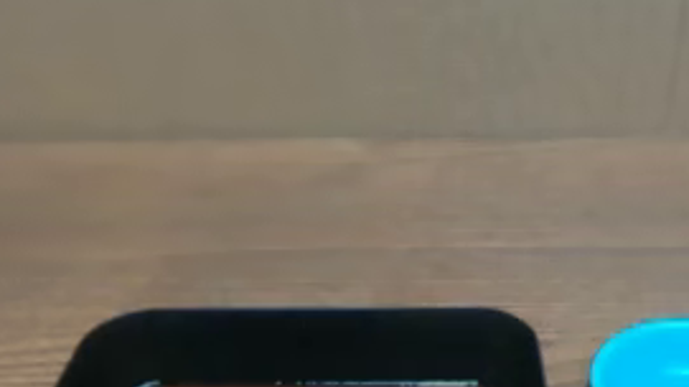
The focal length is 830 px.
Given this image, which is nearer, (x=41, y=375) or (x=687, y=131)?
(x=41, y=375)

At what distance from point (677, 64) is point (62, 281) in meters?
0.433

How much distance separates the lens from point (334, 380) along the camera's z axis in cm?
36.4

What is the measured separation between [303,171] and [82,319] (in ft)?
0.641

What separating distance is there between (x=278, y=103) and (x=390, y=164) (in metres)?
0.105

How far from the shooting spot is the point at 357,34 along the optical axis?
59.7cm

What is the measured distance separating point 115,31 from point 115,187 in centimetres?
12.0

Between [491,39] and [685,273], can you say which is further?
[491,39]

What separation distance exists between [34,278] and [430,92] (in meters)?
0.299

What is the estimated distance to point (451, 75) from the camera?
1.970 ft

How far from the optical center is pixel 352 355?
35.7 cm

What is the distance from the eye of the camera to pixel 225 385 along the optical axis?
368 mm

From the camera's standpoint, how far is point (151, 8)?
60.5cm

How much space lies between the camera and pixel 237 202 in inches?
21.23

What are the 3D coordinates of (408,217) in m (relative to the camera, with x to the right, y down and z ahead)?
(0.040, 0.015, 0.505)

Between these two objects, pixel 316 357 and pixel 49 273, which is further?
pixel 49 273

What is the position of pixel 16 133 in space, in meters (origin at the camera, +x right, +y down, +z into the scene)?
(-0.251, -0.045, 0.658)

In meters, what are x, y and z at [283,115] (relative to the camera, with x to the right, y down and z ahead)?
(-0.044, -0.057, 0.628)

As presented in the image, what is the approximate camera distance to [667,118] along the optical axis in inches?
23.48

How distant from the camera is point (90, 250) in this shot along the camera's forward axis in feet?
1.618

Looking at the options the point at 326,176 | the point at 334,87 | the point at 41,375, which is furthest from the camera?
the point at 334,87

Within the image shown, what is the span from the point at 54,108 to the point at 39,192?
100 mm

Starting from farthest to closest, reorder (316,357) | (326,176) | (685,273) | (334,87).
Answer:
(334,87) > (326,176) > (685,273) > (316,357)
